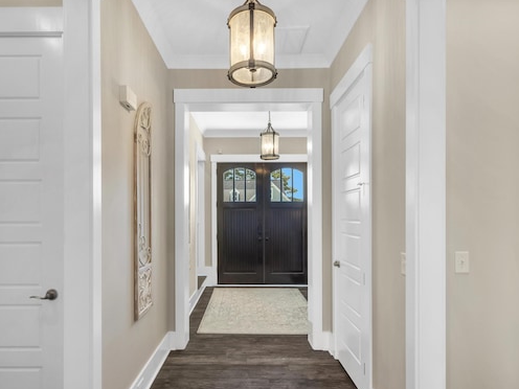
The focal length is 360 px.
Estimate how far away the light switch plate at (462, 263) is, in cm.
172.9
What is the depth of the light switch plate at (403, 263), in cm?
182.1
